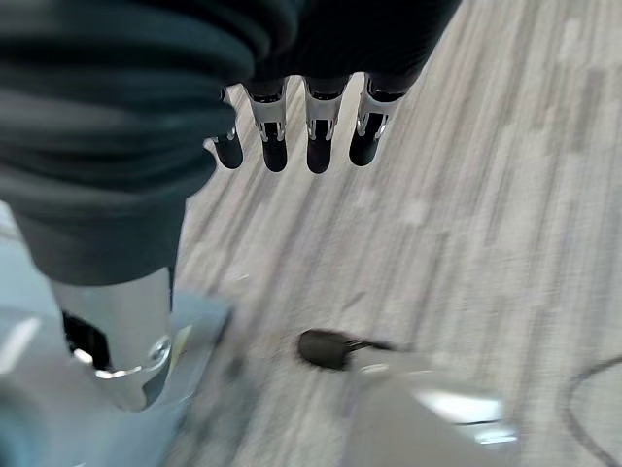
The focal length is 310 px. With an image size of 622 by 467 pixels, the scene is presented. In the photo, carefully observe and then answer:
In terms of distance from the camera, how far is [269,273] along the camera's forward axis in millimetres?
620

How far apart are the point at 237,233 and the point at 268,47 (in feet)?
2.011

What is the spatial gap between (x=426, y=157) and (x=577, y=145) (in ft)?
0.973

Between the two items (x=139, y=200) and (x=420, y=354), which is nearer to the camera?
(x=139, y=200)

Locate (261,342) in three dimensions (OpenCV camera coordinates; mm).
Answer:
(-63, 180, 579)

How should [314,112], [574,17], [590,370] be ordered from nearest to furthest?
1. [314,112]
2. [590,370]
3. [574,17]

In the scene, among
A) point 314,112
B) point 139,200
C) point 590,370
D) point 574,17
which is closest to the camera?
point 139,200

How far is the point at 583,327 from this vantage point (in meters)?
0.528

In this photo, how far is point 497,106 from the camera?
2.213 ft

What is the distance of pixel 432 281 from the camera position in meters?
0.580

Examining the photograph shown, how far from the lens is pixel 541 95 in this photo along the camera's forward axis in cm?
66.7

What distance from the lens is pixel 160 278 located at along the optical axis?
0.203 feet

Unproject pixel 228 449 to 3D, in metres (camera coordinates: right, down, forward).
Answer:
(-0.115, 0.348, 0.533)

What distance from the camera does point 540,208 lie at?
594 mm

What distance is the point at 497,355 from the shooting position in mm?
530

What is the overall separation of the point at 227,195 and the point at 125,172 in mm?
658

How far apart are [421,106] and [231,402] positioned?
2.420ft

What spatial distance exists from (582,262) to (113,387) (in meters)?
0.749

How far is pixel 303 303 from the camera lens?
0.594 metres

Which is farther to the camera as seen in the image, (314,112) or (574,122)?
(574,122)

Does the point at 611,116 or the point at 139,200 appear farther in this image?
the point at 611,116

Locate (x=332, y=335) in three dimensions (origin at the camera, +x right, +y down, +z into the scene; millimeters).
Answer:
(68, 160, 560)

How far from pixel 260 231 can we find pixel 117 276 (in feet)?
1.960
